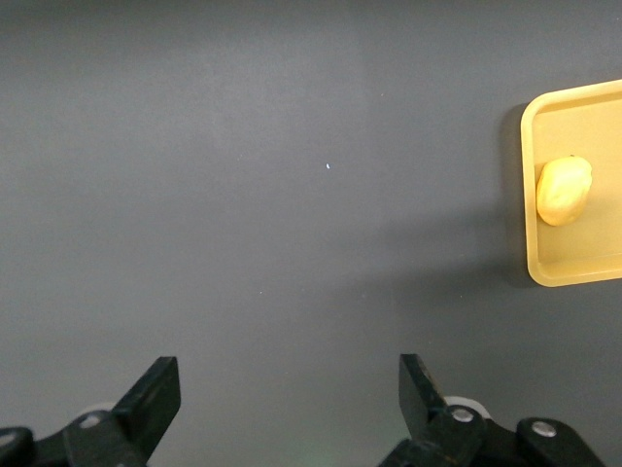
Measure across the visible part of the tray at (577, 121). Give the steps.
Real size ~ 25.5 cm
Edge pixels: (571, 89), (571, 283)
Size in pixels = 283 - 89 = 194 px
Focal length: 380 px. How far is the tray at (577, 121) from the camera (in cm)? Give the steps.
Distance from the camera = focal length * real size / size in pixels = 380 * 25.5 / 194 = 49.9 cm
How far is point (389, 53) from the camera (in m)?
0.495
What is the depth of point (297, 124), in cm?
52.2
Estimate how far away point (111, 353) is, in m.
0.618
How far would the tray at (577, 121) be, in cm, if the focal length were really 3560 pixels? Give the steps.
Distance from the camera = focal length * real size / size in pixels = 3560 * 25.5 / 194 = 467.9 cm
